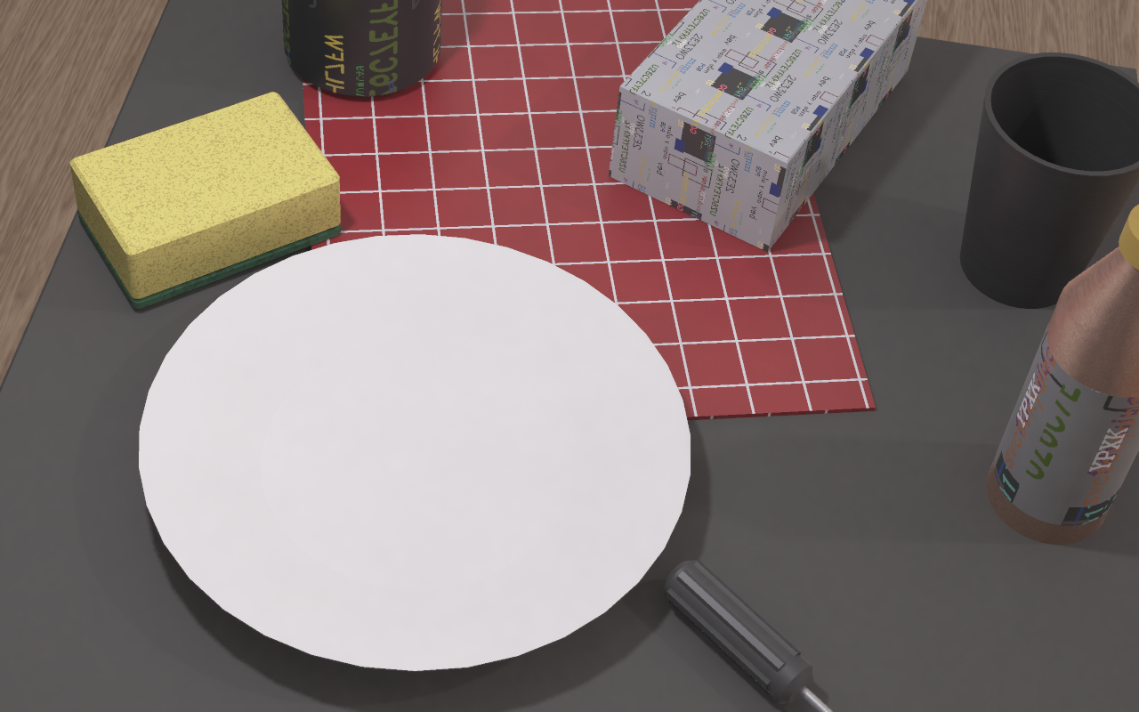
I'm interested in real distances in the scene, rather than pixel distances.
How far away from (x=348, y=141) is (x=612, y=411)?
0.23 meters

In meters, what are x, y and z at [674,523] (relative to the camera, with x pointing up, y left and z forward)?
(-0.073, -0.045, 0.830)

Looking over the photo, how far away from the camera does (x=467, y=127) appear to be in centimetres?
101.8

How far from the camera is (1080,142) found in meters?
0.96

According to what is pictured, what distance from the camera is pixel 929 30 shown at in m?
2.08

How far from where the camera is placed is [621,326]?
90.4cm

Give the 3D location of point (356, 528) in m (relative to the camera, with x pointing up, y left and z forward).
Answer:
(-0.076, 0.094, 0.840)

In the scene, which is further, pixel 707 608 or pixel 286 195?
pixel 286 195

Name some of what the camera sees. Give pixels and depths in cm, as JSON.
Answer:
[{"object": "sponge", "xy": [206, 198], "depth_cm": 91.3}, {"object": "box", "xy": [757, 105], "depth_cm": 95.1}]

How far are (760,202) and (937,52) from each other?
0.671ft

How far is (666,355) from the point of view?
92.5 cm

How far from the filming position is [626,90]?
95.3 centimetres

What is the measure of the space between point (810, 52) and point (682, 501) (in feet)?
0.89

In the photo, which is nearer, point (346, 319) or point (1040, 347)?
point (1040, 347)

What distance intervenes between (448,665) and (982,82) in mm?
500

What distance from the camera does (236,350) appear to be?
2.908ft

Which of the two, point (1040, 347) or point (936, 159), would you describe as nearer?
point (1040, 347)

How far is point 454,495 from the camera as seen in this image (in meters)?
0.86
